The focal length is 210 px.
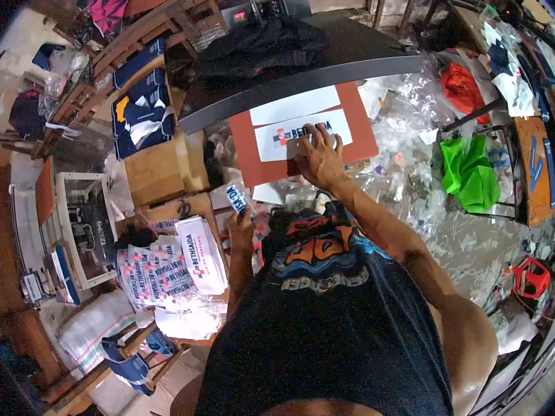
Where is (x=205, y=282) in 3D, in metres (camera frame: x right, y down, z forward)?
(-0.260, 0.267, 0.698)

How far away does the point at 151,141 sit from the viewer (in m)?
0.846

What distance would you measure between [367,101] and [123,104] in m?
1.543

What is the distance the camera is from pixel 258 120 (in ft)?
1.841

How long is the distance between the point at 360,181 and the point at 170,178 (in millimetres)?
1118

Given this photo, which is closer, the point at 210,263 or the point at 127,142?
the point at 210,263

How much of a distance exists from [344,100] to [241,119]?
299 mm

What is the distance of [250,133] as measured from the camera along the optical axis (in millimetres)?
567

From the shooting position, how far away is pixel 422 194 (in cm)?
125.1

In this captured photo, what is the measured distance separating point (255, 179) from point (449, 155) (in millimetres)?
1357

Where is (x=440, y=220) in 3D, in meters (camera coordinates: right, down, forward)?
(1.188, 0.102, 1.223)

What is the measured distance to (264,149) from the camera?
0.563 m

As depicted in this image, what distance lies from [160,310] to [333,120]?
105.0 cm

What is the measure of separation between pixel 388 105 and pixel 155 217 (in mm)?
1536

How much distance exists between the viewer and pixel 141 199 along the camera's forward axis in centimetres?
92.4

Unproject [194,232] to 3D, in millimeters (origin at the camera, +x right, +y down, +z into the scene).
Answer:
(-285, 84, 686)

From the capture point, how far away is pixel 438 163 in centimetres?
122.1

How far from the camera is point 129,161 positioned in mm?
905

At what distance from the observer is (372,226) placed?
1.337 ft
